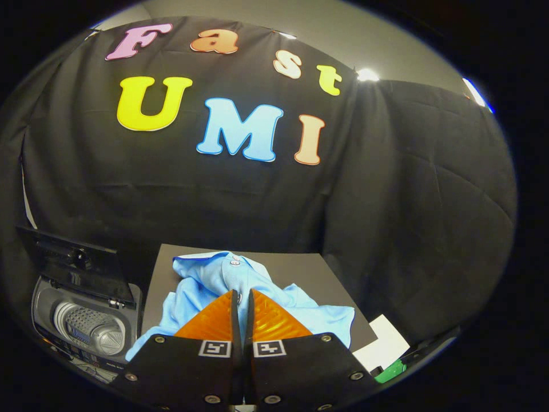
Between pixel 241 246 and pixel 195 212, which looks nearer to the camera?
pixel 195 212

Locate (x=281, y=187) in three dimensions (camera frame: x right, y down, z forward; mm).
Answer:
(35, -110, 961)

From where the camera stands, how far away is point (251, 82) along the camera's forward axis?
2.269 feet

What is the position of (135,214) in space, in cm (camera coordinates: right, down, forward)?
(-61.0, 3.6, 66.1)

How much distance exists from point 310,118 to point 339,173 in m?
0.40

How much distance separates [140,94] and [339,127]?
1052 mm

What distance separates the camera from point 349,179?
3.325ft

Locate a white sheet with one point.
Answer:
[384,343]

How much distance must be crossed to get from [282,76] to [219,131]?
0.48 m

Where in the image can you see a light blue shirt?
[214,280]

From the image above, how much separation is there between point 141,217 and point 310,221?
3.048ft

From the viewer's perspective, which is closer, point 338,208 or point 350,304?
point 350,304

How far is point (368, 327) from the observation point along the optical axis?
0.831ft

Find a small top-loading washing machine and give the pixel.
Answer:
(47, 304)

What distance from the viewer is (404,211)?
0.79 m

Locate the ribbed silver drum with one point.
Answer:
(90,331)

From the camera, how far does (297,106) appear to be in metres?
0.83

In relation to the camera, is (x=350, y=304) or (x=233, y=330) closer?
(x=233, y=330)

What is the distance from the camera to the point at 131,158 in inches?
23.10

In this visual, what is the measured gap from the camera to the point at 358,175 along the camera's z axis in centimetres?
97.9

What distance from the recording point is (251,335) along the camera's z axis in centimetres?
7.4
